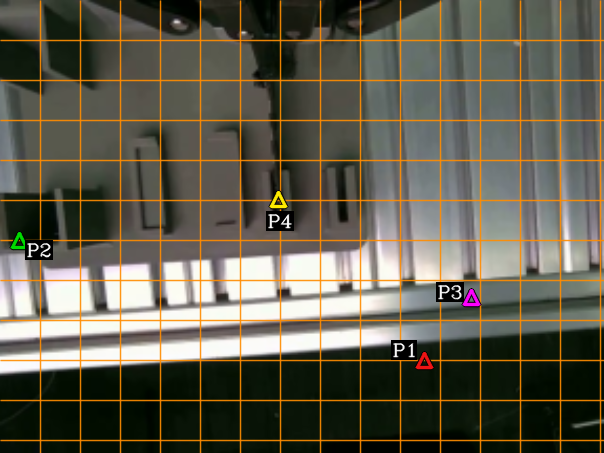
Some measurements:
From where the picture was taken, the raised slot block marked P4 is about 205 mm away.
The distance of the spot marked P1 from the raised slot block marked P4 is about 1002 mm.
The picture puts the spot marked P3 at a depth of 236 mm.
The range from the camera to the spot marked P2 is 203 mm.
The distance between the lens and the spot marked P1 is 1050 mm.
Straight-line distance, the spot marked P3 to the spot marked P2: 267 mm.
